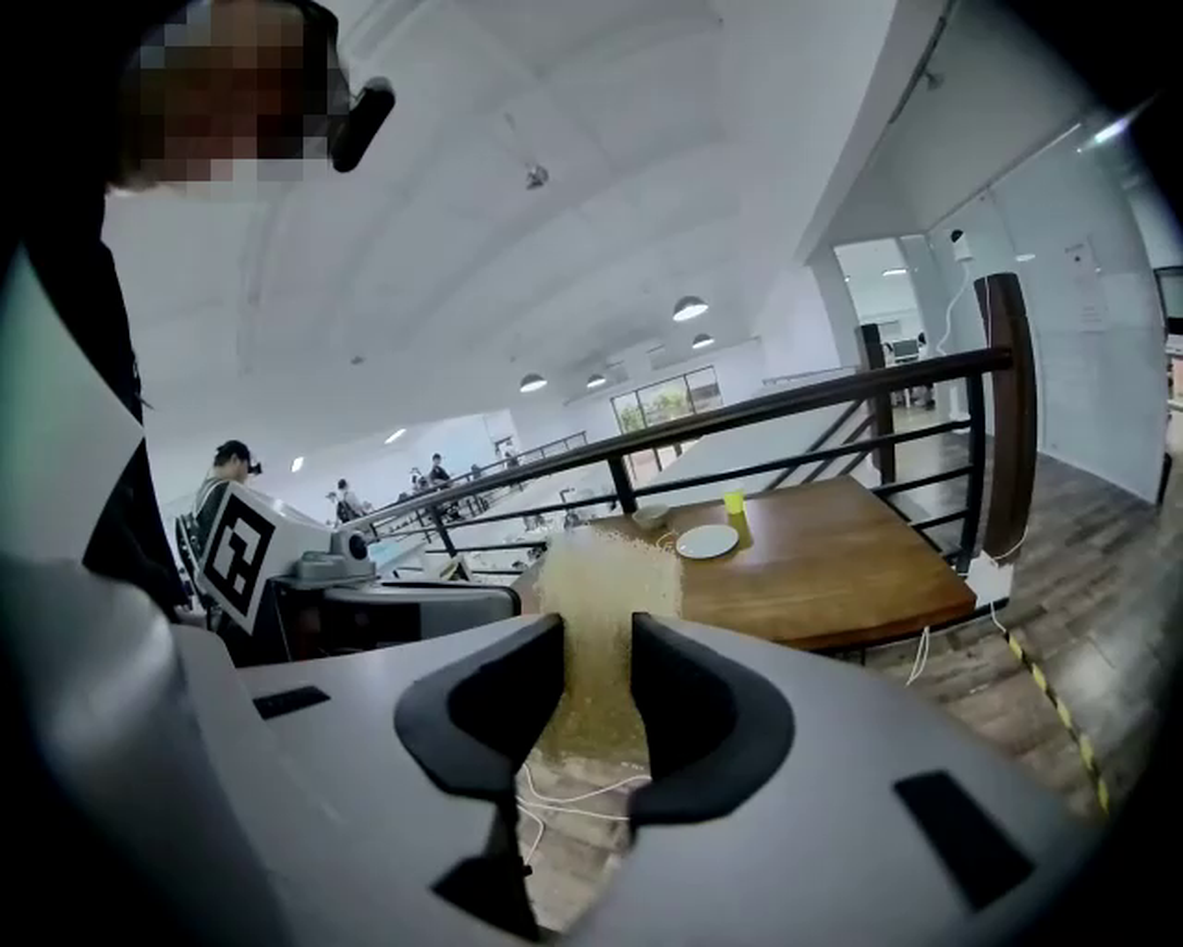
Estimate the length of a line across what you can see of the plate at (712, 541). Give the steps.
True size ≈ 14.7 cm
Opposite edges: (679, 541), (736, 541)
Apparent size = 736 − 679 = 57 px
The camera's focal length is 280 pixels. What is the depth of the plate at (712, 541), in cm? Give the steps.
Depth = focal length × true size / apparent size = 280 × 14.7 / 57 = 72.2 cm
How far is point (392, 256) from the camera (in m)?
2.252
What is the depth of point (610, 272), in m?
4.000
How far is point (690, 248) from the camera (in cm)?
360.6
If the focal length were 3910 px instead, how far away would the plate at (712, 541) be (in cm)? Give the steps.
Depth = focal length × true size / apparent size = 3910 × 14.7 / 57 = 1008.4 cm
